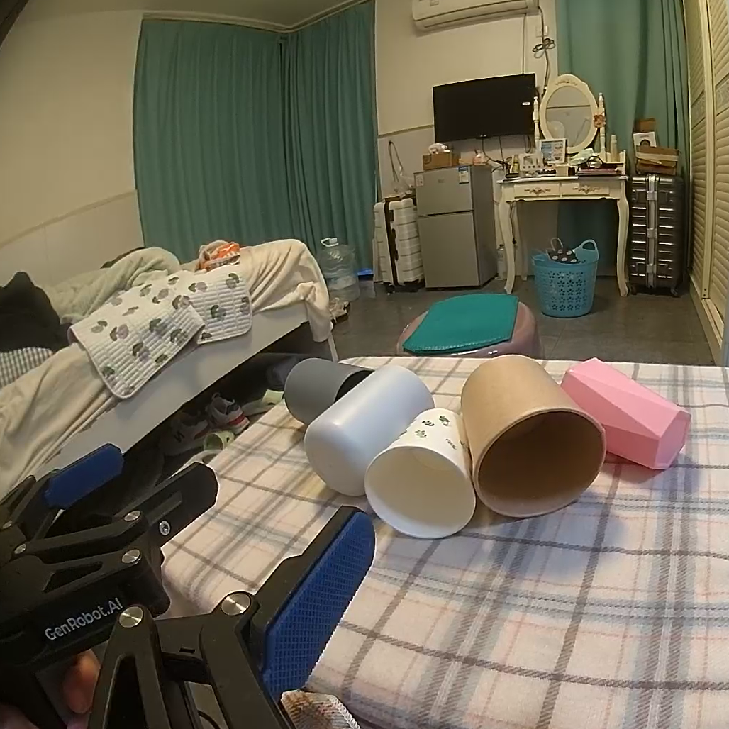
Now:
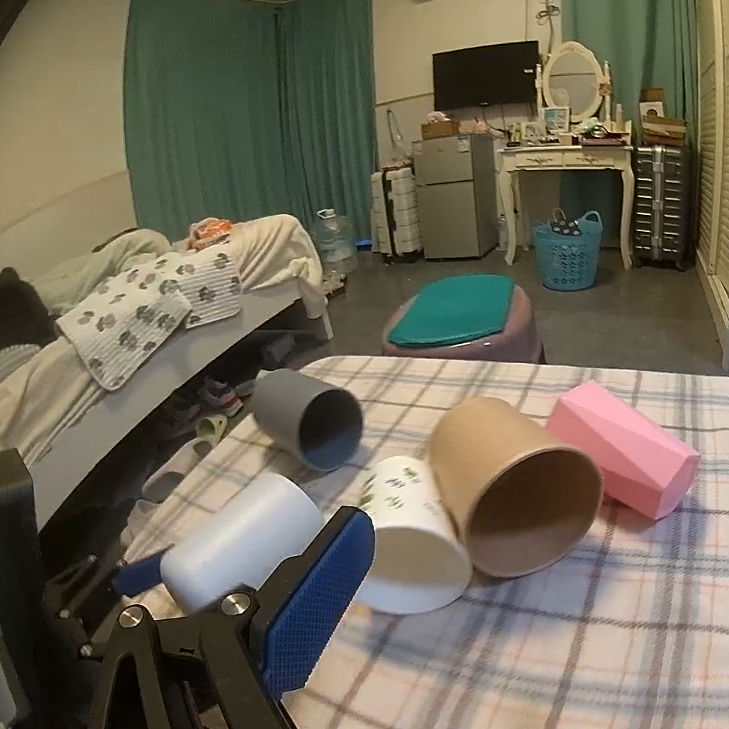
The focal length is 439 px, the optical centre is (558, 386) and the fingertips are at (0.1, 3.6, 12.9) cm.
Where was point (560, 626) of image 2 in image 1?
[575, 555]
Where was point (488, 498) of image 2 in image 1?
[498, 447]
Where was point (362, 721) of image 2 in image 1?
[392, 644]
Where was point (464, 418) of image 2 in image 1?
[484, 377]
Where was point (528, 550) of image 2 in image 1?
[540, 494]
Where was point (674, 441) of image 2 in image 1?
[666, 400]
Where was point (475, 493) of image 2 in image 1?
[488, 440]
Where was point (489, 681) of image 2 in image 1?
[513, 602]
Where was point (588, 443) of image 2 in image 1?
[590, 404]
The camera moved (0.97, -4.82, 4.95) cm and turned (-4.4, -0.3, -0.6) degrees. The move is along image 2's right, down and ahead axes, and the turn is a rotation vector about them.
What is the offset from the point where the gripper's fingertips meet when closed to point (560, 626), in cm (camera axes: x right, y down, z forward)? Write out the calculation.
Same point in image 1: (575, 555)
Lens distortion: too large to triangulate
Depth ≈ 21.8 cm
Right of the camera ≈ 0.1 cm
Down from the camera ≈ 13.3 cm
Offset = (right, down, depth) − fingertips = (0.1, 13.3, 21.8) − (0.1, 3.6, 12.9) = (0.0, 9.7, 8.9) cm
Between the fingers? no
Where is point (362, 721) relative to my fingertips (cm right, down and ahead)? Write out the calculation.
Same point in image 1: (392, 644)
Lens distortion: too large to triangulate
Depth ≈ 16.0 cm
Right of the camera ≈ -10.2 cm
Down from the camera ≈ 17.3 cm
Offset = (right, down, depth) − fingertips = (-10.2, 17.3, 16.0) − (0.1, 3.6, 12.9) = (-10.3, 13.7, 3.1) cm
Between the fingers? no
